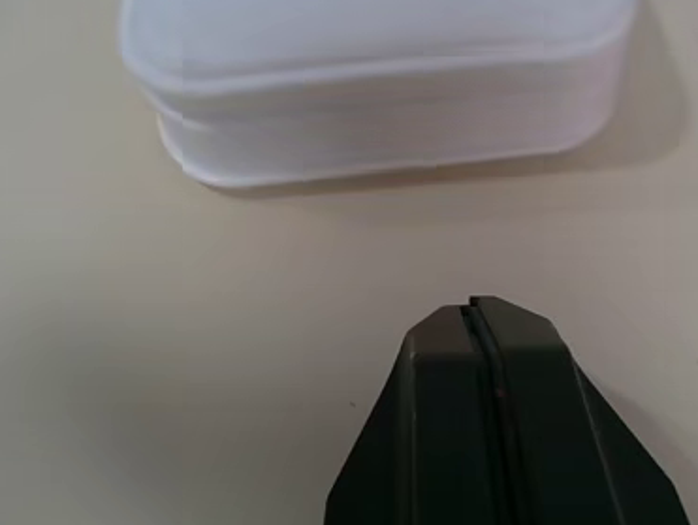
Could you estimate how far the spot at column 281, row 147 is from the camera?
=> about 107 mm
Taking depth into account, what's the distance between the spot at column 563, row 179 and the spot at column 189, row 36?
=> about 57 mm
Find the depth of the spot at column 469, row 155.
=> about 110 mm
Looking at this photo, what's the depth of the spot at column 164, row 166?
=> about 122 mm
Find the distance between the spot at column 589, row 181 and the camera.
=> about 111 mm
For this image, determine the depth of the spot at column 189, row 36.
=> about 97 mm
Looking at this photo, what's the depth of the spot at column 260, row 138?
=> about 105 mm
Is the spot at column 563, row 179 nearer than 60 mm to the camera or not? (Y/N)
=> N
